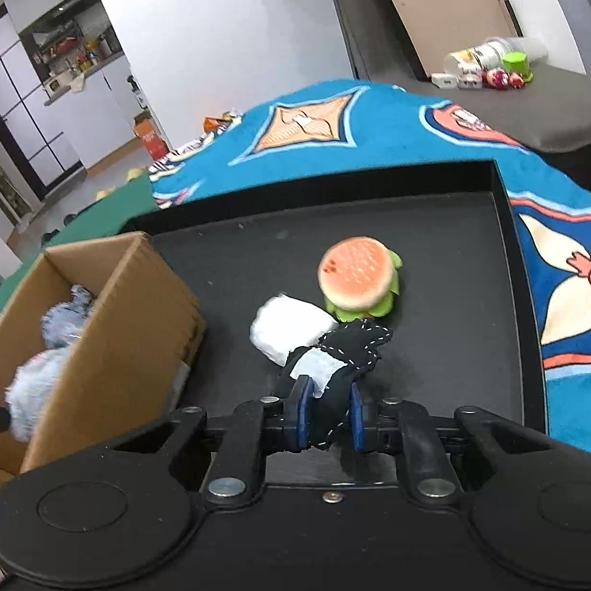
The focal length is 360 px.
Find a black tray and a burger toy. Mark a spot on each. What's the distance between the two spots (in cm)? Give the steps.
Black tray: at (464, 344), depth ≈ 20.2 cm
Burger toy: at (358, 277), depth ≈ 21.6 cm
Gap in the image plane ≈ 7.5 cm
Depth gap = 21.6 - 20.2 = 1.4 cm
Distance = √(gap in the image plane² + depth gap²) = √(7.5² + 1.4²) = 7.6 cm
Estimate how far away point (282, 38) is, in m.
1.218
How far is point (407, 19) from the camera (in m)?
0.519
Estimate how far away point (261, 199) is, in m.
0.326
